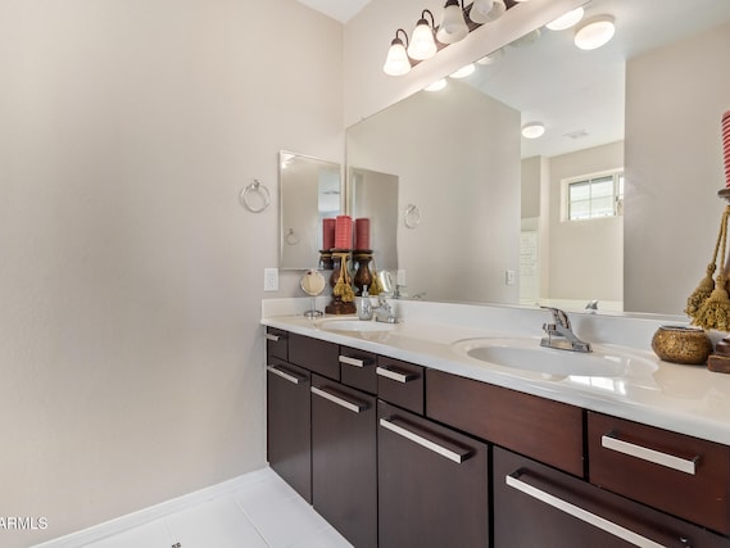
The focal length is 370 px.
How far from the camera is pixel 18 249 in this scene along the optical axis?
52.3 inches

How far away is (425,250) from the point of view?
1868mm

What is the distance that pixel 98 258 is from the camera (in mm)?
1475

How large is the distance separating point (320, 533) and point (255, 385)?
2.35ft

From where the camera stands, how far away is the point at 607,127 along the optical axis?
3.87 ft

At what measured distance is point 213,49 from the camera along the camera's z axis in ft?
5.78

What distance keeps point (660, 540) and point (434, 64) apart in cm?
181

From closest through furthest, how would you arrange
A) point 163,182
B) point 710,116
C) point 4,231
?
point 710,116 → point 4,231 → point 163,182

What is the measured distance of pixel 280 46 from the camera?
1.97m

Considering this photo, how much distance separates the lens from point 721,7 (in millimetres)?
984

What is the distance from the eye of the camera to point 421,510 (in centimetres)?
105

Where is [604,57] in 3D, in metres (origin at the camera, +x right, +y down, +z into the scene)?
(0.77, -0.70, 1.19)

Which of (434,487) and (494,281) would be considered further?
(494,281)

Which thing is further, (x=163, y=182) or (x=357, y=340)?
(x=163, y=182)

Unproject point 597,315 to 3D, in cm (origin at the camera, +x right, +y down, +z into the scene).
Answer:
(74, 13, 117)

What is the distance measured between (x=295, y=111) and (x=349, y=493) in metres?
1.84

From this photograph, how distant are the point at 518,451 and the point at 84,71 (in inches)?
77.5

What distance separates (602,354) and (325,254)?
4.66 ft

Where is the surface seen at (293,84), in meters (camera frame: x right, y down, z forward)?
(-0.39, -1.03, 2.02)

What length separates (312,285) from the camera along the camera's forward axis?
1.98m

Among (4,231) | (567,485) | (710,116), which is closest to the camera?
(567,485)

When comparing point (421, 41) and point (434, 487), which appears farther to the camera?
point (421, 41)

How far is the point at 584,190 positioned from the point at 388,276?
1018 millimetres
